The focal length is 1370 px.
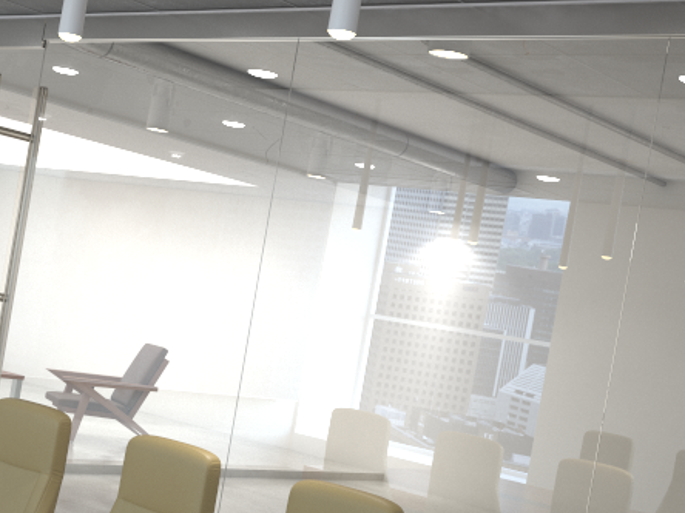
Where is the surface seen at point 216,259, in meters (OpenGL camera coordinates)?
(-0.67, -0.02, -7.29)

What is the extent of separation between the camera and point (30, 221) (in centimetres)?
823

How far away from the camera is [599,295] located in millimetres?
5978

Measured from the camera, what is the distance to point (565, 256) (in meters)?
6.10

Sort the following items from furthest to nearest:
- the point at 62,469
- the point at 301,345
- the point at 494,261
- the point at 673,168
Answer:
the point at 301,345 > the point at 494,261 > the point at 673,168 > the point at 62,469

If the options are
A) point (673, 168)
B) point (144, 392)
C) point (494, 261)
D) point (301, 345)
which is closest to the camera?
point (673, 168)

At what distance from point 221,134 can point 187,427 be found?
1.59 metres

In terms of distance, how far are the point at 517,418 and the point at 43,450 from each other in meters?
2.11

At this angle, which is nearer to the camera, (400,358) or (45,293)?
(400,358)

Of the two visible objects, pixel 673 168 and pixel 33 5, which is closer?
pixel 673 168

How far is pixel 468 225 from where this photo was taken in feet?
21.0

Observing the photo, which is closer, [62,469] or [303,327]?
[62,469]

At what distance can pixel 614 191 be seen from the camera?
6.01 metres

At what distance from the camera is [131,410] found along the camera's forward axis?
751cm

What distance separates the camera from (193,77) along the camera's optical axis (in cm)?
757

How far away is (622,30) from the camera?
606 centimetres

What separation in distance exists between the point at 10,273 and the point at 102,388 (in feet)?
3.69

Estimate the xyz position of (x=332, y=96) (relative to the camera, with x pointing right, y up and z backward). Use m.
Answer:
(-0.06, 0.81, -6.98)

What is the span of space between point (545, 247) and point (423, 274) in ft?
2.06

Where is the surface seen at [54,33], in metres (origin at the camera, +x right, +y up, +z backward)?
(-1.75, 1.37, -8.28)

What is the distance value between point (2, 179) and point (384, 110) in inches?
113

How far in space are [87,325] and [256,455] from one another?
58.5 inches

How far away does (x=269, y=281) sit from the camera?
7055 millimetres
